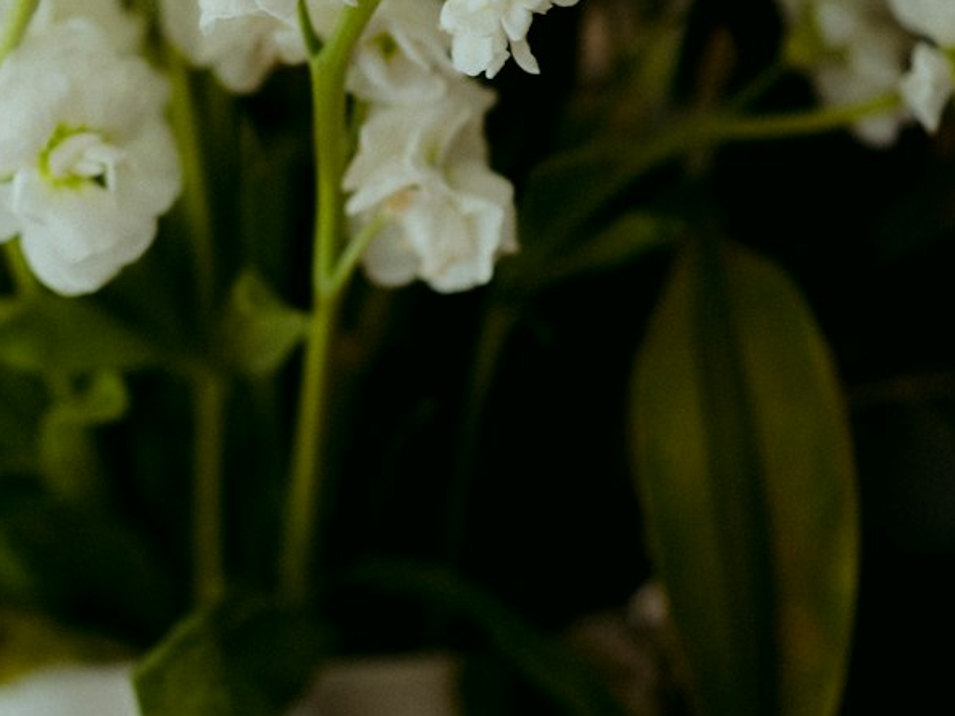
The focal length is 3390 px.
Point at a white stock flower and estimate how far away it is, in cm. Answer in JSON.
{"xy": [75, 157], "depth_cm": 49.1}
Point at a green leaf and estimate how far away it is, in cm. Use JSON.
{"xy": [747, 524], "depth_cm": 57.0}
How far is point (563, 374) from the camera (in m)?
0.60
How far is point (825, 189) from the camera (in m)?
0.61
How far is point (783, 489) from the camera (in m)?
0.57
